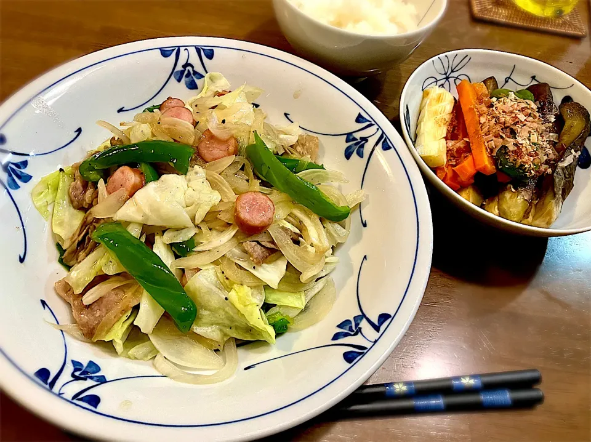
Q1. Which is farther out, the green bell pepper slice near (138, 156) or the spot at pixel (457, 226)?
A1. The spot at pixel (457, 226).

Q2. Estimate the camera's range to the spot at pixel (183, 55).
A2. 369 millimetres.

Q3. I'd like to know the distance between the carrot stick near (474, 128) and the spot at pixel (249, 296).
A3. 212 millimetres.

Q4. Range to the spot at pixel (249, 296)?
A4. 287 millimetres.

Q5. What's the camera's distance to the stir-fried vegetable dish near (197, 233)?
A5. 305 millimetres.

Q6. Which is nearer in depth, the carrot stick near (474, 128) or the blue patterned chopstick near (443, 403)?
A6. The blue patterned chopstick.

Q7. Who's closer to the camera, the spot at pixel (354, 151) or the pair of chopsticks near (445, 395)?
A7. The pair of chopsticks near (445, 395).

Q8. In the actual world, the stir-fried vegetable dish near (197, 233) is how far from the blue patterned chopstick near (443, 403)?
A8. 173 millimetres.

